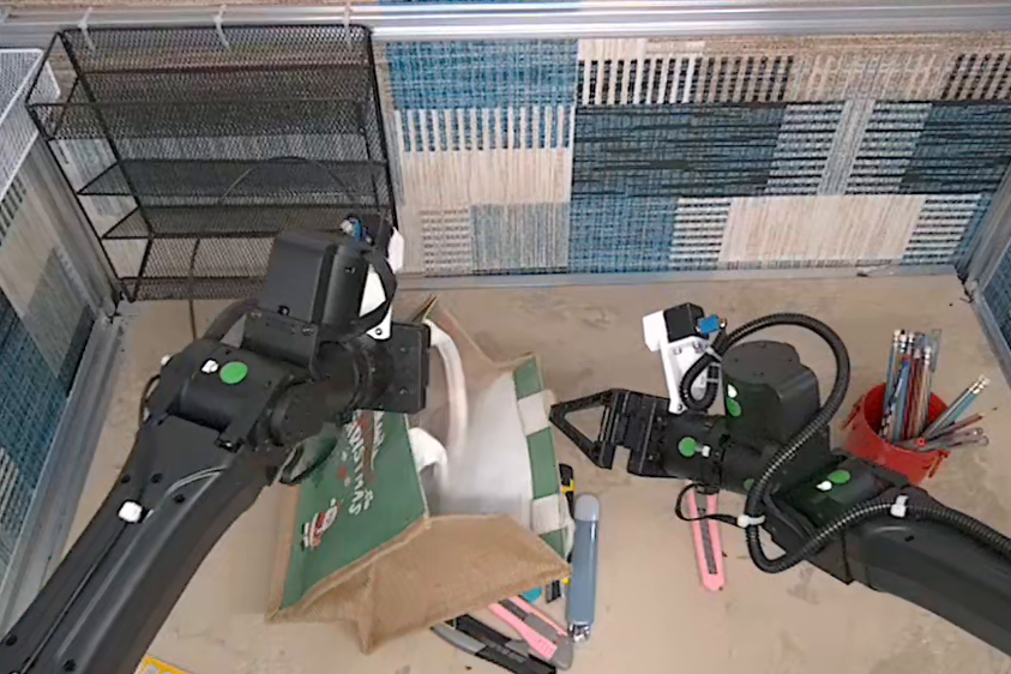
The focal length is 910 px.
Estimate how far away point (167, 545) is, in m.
0.47
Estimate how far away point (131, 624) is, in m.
0.45
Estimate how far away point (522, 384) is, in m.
0.93
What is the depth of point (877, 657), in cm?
90.4
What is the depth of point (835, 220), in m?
1.21
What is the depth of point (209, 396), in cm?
51.9
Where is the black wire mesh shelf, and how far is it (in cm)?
(176, 167), 112.4 cm
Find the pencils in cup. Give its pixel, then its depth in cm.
(910, 357), 94.8 cm
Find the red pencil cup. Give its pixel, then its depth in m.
(867, 427), 0.935 m
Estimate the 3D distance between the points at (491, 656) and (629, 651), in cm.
13.8
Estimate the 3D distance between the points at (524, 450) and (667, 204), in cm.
46.1
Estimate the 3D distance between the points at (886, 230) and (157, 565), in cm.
106.7
